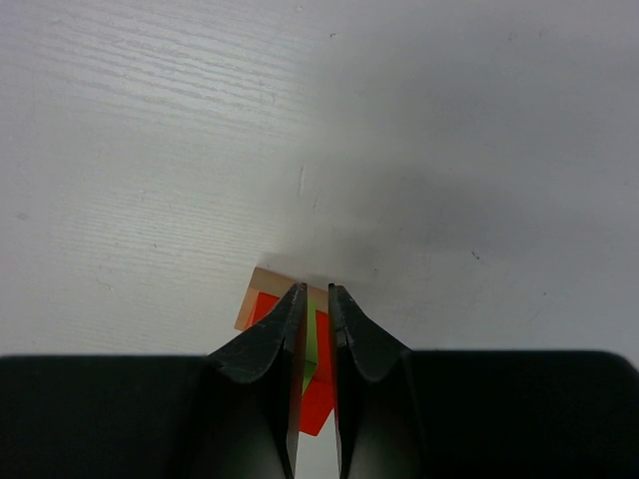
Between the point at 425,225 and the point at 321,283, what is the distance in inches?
2.44

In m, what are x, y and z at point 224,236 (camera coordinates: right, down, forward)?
(-0.047, -0.001, 0.201)

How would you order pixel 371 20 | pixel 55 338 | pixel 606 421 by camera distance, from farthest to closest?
pixel 55 338, pixel 371 20, pixel 606 421

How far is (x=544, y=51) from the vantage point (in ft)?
0.567

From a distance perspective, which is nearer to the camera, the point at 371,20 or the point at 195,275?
the point at 371,20

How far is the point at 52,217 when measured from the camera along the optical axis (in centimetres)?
19.7

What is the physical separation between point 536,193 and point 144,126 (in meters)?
0.193

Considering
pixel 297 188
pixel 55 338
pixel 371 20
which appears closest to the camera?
pixel 371 20

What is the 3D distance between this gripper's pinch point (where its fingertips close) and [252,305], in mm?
50

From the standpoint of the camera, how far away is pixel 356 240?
203 mm

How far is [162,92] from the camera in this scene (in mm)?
178

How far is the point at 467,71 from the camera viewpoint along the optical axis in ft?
0.575

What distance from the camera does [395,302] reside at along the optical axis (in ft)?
0.705

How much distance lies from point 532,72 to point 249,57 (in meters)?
0.128

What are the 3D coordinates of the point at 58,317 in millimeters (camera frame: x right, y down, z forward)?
(-144, 45, 217)

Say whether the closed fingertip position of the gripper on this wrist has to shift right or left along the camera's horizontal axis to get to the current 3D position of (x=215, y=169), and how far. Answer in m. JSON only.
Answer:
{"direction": "left", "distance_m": 0.049}

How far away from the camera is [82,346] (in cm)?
22.4

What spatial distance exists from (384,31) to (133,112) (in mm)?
119

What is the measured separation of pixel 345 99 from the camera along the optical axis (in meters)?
0.179

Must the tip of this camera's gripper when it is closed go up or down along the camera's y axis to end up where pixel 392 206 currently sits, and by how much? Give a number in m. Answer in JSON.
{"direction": "up", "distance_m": 0.037}

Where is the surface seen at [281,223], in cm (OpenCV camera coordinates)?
(-1.8, -0.7, 19.9)

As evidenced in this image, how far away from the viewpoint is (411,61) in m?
0.174

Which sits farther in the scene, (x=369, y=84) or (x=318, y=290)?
(x=318, y=290)

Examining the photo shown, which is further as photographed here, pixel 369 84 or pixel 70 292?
pixel 70 292

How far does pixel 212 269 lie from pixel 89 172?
76 millimetres

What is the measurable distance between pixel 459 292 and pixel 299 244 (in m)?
0.091

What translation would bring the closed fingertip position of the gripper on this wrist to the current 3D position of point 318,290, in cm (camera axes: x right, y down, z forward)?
(0.1, 0.7, 6.0)
